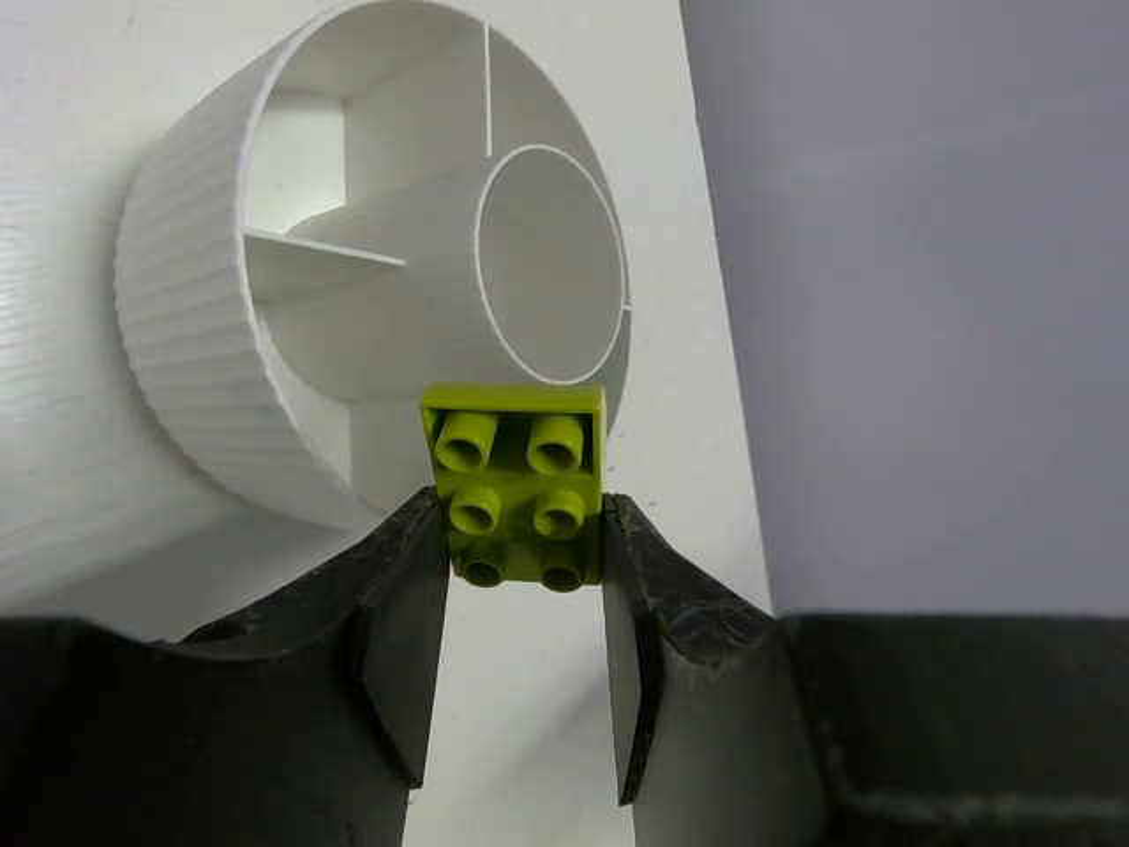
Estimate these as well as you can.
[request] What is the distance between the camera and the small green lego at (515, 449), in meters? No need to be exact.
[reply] approx. 0.13 meters
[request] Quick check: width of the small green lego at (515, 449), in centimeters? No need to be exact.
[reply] approx. 3 centimeters
